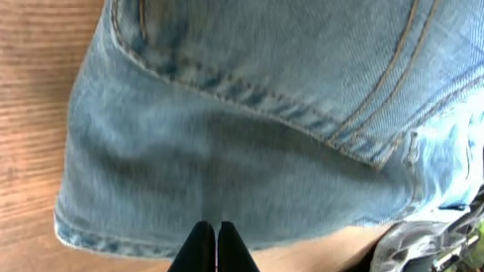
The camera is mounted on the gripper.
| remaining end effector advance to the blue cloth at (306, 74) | 0.039 metres |
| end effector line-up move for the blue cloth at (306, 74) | right: 0.032 metres and up: 0.038 metres |
